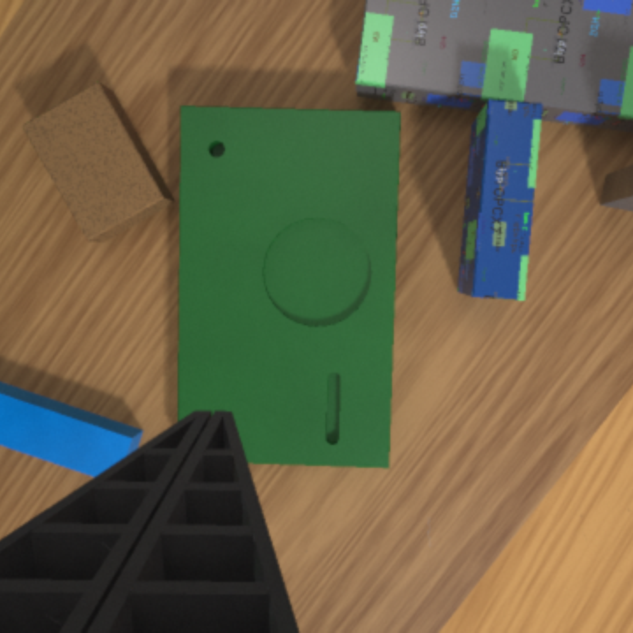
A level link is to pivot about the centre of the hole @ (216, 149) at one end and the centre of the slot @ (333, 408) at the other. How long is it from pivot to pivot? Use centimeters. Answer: about 13.3 cm
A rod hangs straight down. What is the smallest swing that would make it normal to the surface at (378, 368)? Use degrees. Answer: about 0 deg
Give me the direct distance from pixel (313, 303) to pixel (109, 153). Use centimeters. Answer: about 11.7 cm
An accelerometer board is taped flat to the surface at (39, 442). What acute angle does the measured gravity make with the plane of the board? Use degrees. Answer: about 90 deg
